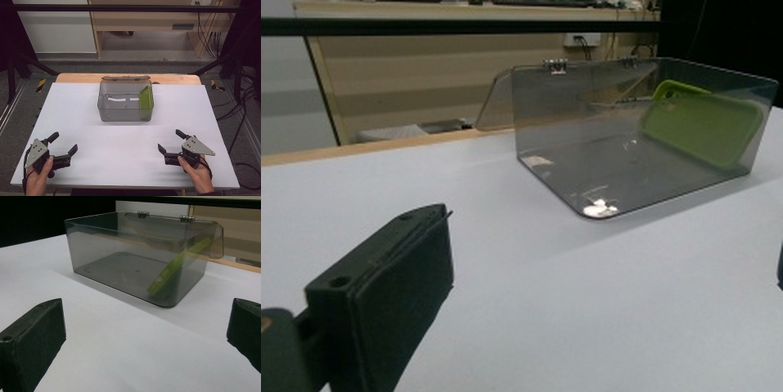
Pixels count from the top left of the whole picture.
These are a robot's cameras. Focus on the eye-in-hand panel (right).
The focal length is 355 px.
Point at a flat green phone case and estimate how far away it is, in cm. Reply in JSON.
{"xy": [702, 125], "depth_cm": 31.0}
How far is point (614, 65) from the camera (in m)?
0.434
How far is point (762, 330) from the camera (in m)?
0.202
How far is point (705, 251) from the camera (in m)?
0.267
